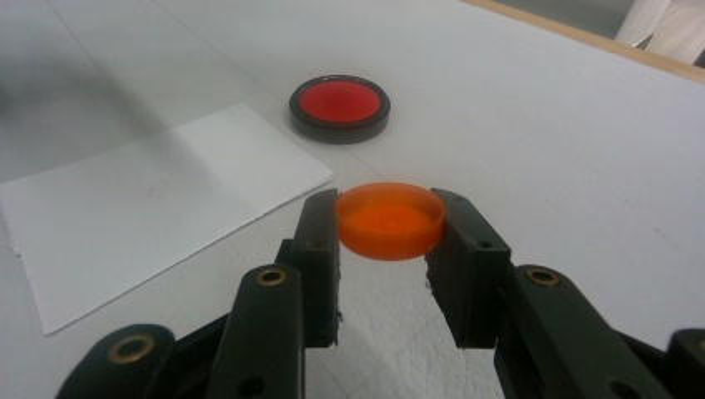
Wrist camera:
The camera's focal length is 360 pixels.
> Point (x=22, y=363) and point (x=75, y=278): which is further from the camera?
point (x=75, y=278)
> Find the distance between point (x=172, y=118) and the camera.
around 0.247 m
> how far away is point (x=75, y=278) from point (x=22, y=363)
around 0.036 m
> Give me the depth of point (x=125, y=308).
around 0.150 m
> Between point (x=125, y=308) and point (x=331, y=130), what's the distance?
around 0.142 m
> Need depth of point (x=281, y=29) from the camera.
around 0.359 m
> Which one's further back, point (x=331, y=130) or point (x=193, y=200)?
point (x=331, y=130)
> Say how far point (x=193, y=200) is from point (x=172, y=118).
around 0.086 m
